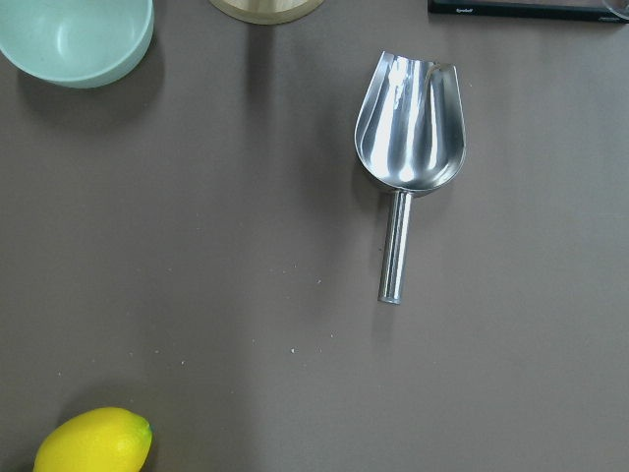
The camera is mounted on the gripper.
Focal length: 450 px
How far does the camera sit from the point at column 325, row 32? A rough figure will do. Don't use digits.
Four hundred forty-three millimetres

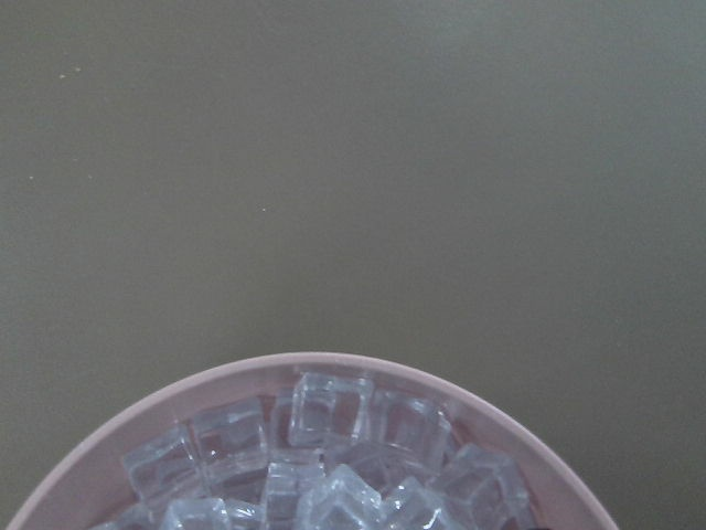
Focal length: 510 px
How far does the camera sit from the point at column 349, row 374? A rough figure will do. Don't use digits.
One hundred sixty-four millimetres

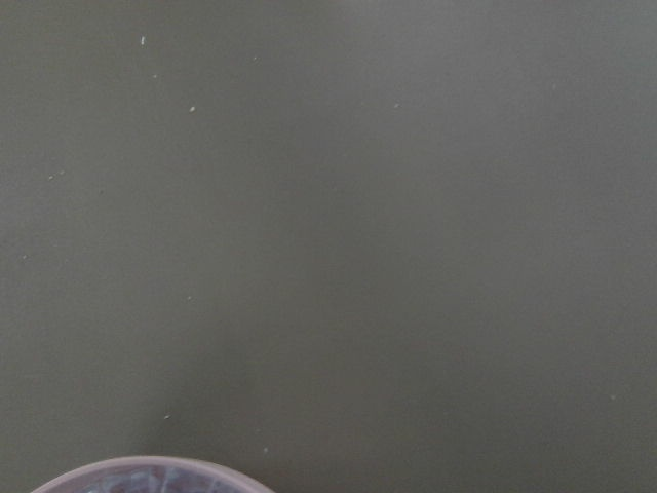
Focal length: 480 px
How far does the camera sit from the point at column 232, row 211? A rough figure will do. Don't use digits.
Three hundred forty-three millimetres

